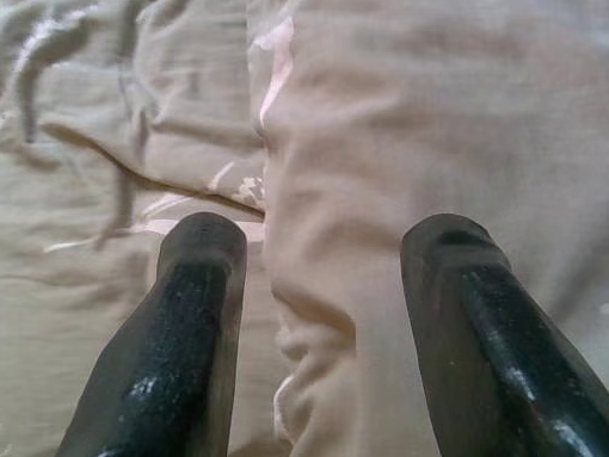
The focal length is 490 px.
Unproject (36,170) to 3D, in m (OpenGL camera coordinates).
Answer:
(-0.185, 0.040, -0.325)

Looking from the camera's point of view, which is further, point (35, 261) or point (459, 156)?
point (35, 261)

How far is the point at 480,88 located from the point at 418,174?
4.0cm

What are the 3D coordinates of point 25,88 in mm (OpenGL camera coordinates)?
(-204, 102, -342)

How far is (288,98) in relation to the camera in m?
0.19

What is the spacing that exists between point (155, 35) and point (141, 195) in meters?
0.14

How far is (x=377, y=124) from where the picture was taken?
0.586 feet

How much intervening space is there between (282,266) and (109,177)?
19.9cm

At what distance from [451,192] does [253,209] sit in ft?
0.52

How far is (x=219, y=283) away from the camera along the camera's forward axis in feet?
0.24

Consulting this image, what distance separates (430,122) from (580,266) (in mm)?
69

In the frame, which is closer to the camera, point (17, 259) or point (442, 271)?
point (442, 271)

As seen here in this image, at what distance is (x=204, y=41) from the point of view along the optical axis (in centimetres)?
35.1

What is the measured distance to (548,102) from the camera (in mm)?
168

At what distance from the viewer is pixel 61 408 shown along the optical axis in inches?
10.95

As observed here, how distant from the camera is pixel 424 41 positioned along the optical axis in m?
0.18

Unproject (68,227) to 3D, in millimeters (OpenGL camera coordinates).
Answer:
(-155, 1, -311)

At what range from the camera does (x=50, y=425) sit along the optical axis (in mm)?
275

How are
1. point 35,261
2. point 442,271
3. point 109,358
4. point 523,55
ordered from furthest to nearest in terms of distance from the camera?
1. point 35,261
2. point 523,55
3. point 442,271
4. point 109,358

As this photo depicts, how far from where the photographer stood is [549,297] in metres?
0.15

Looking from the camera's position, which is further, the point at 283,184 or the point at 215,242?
the point at 283,184

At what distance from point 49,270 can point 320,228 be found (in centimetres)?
21.6

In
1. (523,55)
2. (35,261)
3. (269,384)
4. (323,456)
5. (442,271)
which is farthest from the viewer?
(35,261)
